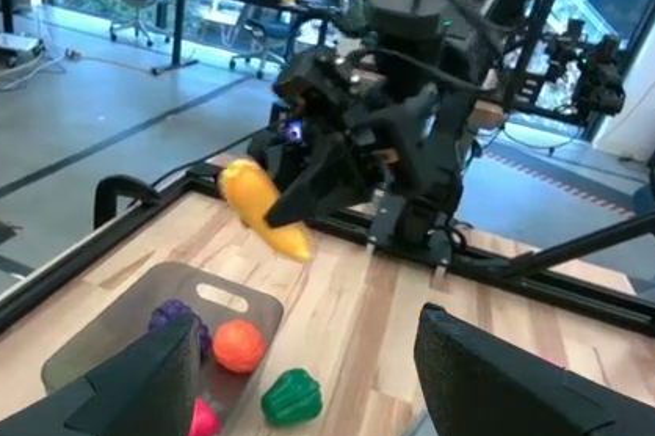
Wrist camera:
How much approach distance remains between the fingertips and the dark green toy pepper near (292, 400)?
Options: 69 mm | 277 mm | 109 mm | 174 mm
277 mm
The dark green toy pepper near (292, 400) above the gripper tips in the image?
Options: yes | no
no
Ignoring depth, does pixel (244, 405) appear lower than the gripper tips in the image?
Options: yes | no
yes
